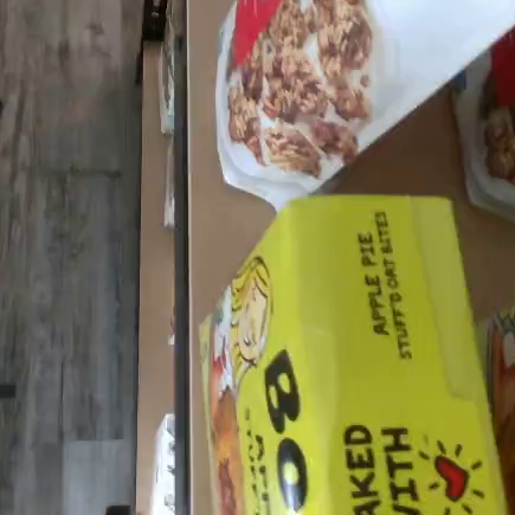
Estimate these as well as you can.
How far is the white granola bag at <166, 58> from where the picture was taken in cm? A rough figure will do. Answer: 104
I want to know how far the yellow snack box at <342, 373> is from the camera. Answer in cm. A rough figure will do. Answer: 18
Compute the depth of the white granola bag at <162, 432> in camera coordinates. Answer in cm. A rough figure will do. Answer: 82
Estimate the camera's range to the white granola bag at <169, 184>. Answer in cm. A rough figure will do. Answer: 102
